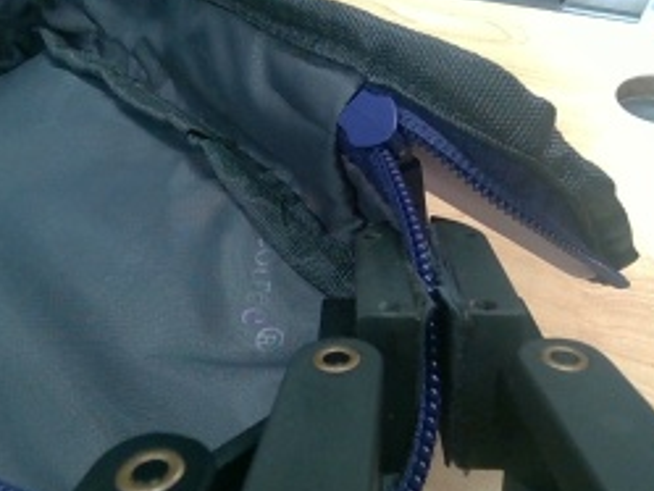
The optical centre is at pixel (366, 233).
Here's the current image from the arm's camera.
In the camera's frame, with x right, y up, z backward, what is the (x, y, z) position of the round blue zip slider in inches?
[0.0, 0.9, -4.7]
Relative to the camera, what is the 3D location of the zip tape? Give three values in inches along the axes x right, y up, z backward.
[0.3, -0.2, -3.8]
